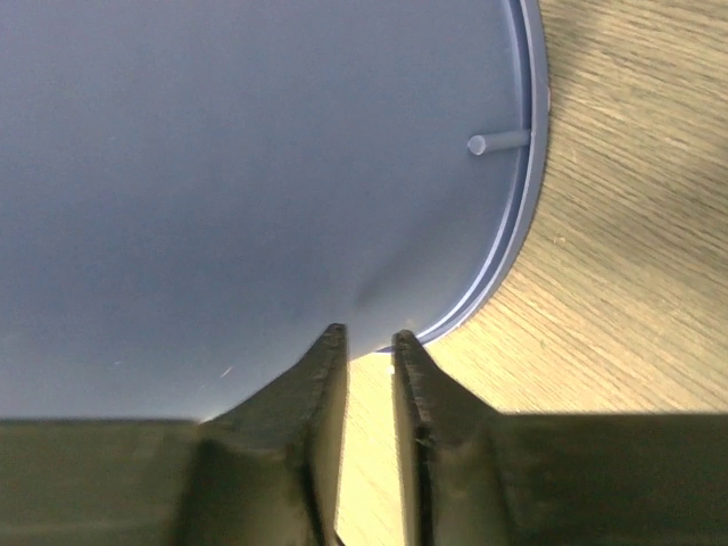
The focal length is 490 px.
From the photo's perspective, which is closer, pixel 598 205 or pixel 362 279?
pixel 362 279

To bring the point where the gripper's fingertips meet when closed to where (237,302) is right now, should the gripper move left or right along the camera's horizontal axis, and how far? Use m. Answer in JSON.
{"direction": "left", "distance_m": 0.033}

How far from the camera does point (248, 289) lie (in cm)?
12.3

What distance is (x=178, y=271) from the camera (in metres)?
0.11

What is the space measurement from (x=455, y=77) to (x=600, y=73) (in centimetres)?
5.6

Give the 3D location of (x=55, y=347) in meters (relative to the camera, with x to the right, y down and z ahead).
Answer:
(-0.066, 0.016, 0.106)

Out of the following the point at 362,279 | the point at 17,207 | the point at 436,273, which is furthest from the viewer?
the point at 436,273

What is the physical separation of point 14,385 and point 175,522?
0.09 meters

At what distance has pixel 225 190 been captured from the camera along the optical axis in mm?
110

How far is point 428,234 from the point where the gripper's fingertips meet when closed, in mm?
37

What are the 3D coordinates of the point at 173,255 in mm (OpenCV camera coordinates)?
(-42, -4, 110)

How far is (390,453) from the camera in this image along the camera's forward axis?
29.9 centimetres

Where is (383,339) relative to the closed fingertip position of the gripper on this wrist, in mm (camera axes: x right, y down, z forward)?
(5, 3, 19)

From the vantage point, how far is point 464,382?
0.774 feet

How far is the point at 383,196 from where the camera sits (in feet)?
0.44

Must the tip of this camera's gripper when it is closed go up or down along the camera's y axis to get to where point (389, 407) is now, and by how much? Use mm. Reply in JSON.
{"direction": "down", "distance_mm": 59}

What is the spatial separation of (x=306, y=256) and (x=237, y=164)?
0.101 ft

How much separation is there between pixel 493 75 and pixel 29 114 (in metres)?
0.11

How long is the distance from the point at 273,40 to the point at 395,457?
254mm

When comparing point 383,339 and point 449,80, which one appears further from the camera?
point 383,339

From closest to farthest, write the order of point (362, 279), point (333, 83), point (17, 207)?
point (17, 207) < point (333, 83) < point (362, 279)

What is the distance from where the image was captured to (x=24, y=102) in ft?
0.28

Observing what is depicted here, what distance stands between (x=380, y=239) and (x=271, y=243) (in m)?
0.03

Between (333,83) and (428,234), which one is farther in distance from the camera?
(428,234)

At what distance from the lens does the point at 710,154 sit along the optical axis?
0.451 feet

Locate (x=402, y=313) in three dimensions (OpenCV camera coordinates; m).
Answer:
(0.013, 0.014, 0.165)

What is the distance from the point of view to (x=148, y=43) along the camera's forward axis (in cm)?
9.0
